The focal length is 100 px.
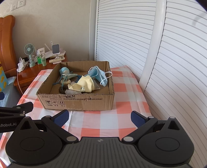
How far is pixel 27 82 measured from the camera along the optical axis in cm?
56.1

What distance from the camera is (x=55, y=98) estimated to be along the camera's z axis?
0.900 ft

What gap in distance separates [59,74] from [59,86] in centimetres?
9.3

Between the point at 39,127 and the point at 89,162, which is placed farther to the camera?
the point at 39,127

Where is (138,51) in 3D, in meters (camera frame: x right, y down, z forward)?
(0.206, -0.200, 0.465)

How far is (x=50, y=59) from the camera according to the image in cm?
79.3

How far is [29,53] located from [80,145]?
2.958 feet

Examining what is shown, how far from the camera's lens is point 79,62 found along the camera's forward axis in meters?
0.47

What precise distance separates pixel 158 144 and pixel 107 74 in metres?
0.36

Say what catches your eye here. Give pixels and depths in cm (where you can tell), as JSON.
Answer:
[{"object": "grey sock", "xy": [72, 92]}, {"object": "light blue round toy", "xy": [64, 70], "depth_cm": 42.2}, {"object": "pale yellow cloth", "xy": [84, 85], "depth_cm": 36.3}, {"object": "open cardboard box", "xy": [80, 102], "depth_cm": 28.9}, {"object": "blue face mask", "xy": [99, 75], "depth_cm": 40.1}, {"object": "table", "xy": [108, 124], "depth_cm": 28.7}]

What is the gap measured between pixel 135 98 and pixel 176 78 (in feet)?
0.61

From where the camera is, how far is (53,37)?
2.631 ft

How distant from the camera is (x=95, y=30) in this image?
89.4cm

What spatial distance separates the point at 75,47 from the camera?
979 mm

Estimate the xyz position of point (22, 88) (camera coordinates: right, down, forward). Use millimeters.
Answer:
(-602, -2, 573)

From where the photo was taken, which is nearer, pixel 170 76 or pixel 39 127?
pixel 39 127

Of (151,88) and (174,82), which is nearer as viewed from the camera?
(174,82)

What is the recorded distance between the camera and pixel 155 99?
15.18 inches
